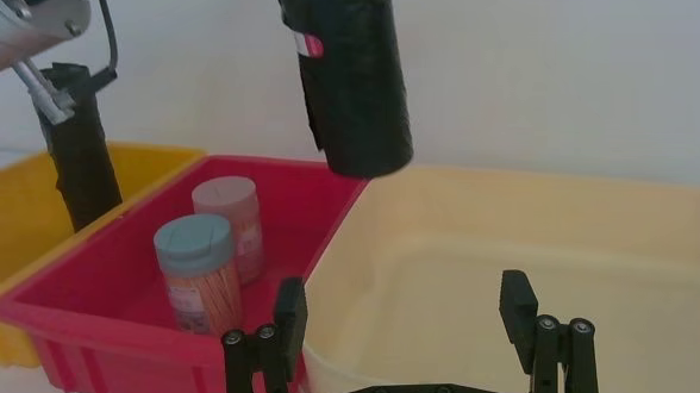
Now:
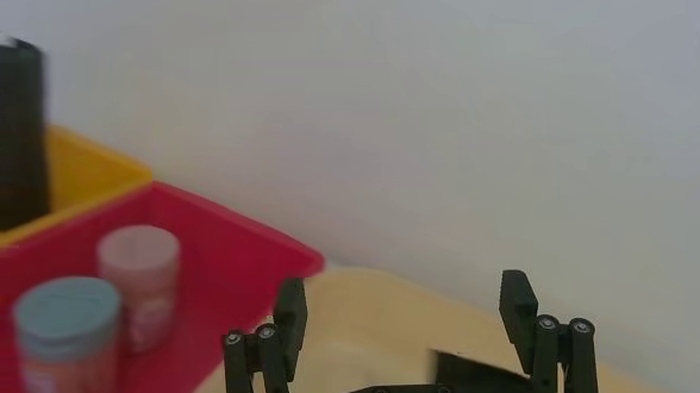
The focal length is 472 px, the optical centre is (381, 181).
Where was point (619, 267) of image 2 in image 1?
[622, 108]
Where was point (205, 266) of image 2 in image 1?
[271, 214]
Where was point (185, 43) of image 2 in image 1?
[191, 36]
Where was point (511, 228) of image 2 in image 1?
[521, 105]
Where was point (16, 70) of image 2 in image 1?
[71, 81]
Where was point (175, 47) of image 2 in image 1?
[183, 42]
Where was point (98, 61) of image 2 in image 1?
[115, 79]
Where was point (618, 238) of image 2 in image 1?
[614, 83]
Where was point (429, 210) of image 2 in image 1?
[446, 113]
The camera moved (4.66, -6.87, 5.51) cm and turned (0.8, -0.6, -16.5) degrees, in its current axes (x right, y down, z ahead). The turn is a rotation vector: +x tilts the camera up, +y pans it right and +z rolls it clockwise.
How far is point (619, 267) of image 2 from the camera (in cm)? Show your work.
Same point in image 1: (622, 108)
Lens distortion: small
With the camera's turn undone = (622, 108) rotated by (-0.8, 0.6, 16.5) degrees = (638, 187)
Parallax in y = 187 − 267 = -80 px
Pixels from centre = 187 − 181 = 6 px
Depth = (focal length × move down − pixels from centre × move ahead) / parallax = (472 × (-6.87) − 6 × 5.51) / (-80) = (-3242.64 − 33.06) / (-80) = -3275.7 / (-80) = 40.9 cm
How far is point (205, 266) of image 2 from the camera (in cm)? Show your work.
Same point in image 1: (271, 214)
Lens distortion: small
With the camera's turn undone = (271, 214) rotated by (-0.8, 0.6, 16.5) degrees = (270, 189)
Parallax in y = 189 − 266 = -77 px
Pixels from centre = 189 − 181 = 8 px
Depth = (focal length × move down − pixels from centre × move ahead) / parallax = (472 × (-6.87) − 8 × 5.51) / (-77) = (-3242.64 − 44.08) / (-77) = -3286.72 / (-77) = 42.7 cm
